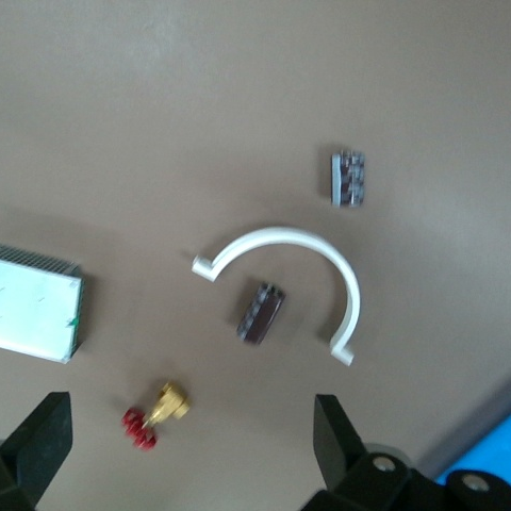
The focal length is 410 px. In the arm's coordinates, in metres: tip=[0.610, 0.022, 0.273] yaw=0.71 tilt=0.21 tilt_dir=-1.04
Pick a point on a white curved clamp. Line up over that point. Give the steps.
White curved clamp: pixel (207, 268)
Where the gripper would land: (217, 243)
Gap right in the picture ≈ -0.010 m
Gap up in the picture ≈ -0.019 m
Picture right, in the arm's axes = (cos(yaw), sin(yaw)) = (cos(0.71), sin(0.71)) = (0.758, 0.652)
Picture up, in the arm's axes = (-sin(yaw), cos(yaw)) = (-0.652, 0.758)
Move = gap right × picture right + gap up × picture up = -0.010 × (0.758, 0.652) + (-0.019) × (-0.652, 0.758) = (0.005, -0.021) m
Goal = tip + move = (0.610, 0.022) + (0.005, -0.021) = (0.615, 0.001) m
Distance to move = √(0.005² + (-0.021)²) = 0.022 m
Lined up before the move (within 0.02 m)? 0.022 ≥ 0.02, so no
